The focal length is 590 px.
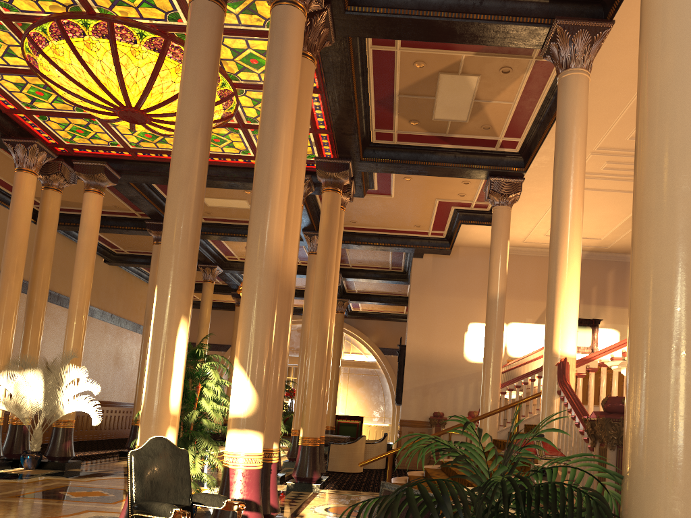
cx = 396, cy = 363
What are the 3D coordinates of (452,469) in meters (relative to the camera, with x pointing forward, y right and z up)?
(8.81, 0.93, -1.59)

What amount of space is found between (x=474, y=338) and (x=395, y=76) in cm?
897

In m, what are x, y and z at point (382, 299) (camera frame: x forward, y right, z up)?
(23.20, -0.38, 2.55)

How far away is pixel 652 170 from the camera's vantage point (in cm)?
221

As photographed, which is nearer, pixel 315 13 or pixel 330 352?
pixel 315 13

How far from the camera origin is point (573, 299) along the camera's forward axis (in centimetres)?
641

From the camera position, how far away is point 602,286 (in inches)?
642

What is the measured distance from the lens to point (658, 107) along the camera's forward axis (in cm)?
222

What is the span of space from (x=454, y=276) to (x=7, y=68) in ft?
36.1

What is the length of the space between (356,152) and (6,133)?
6274mm

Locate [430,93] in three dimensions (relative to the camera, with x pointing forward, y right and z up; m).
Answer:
(8.79, 0.53, 4.05)

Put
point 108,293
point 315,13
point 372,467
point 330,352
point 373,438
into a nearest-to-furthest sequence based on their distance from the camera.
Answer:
point 315,13, point 330,352, point 372,467, point 108,293, point 373,438

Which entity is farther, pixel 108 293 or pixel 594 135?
pixel 108 293

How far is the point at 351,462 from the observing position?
1376 cm

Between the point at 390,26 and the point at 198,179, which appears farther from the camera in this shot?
the point at 390,26

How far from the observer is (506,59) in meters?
7.85

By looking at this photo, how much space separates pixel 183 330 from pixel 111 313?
16690mm

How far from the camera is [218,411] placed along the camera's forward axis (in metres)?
6.19

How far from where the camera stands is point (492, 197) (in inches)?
432

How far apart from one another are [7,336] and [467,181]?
9011 mm

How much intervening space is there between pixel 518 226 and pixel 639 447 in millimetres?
13303

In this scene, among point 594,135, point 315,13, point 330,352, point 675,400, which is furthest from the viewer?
point 330,352

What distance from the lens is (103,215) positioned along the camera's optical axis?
1545 centimetres
